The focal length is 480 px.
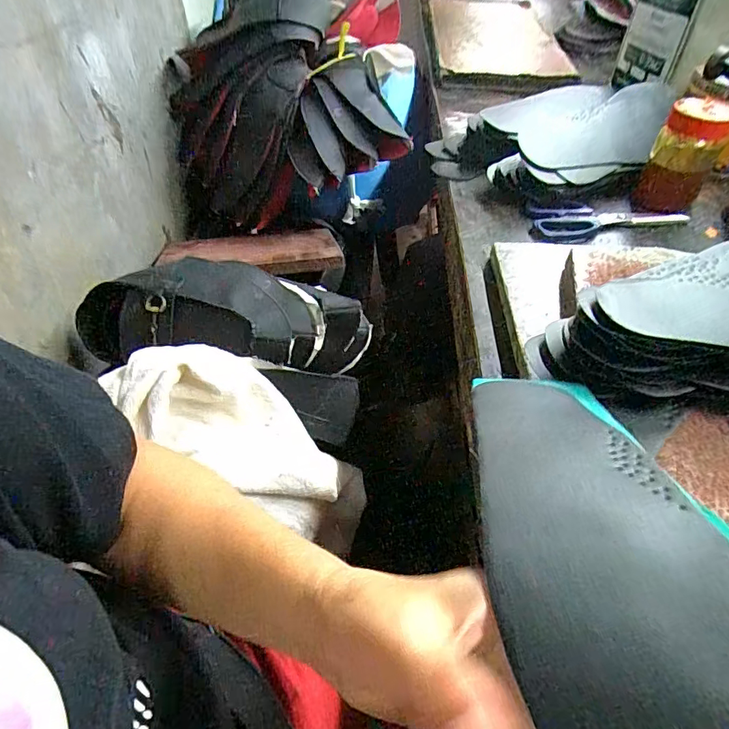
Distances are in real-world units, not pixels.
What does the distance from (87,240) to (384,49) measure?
1.907 feet

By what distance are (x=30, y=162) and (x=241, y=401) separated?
35.9 centimetres

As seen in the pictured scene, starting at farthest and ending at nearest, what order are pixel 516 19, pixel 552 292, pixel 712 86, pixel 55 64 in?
pixel 516 19 > pixel 712 86 > pixel 55 64 > pixel 552 292

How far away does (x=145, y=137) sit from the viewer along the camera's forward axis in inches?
30.18

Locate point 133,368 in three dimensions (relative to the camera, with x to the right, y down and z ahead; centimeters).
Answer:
(-21.2, 0.4, 43.8)

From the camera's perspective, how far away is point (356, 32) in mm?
837

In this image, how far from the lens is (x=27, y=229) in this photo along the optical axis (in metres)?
0.522

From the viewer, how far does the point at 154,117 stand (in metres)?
0.755

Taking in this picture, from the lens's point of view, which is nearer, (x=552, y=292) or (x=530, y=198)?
(x=552, y=292)

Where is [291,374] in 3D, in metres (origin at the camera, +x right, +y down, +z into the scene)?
(-0.077, 0.011, 0.504)

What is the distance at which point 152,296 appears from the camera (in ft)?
1.727

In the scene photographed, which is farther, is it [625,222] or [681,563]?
[625,222]

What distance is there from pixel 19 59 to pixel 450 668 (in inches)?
26.88

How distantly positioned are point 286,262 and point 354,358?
20.5 centimetres

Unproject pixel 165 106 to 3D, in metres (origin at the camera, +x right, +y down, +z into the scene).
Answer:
(-0.325, -0.421, 0.777)

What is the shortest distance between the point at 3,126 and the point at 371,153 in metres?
0.475

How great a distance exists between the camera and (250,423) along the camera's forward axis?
19.33 inches

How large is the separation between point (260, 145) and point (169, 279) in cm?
36.5

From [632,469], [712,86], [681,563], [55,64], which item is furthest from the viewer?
[712,86]

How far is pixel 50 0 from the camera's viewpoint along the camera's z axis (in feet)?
1.786

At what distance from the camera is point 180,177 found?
2.758 ft

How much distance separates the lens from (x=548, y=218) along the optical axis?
0.555 metres
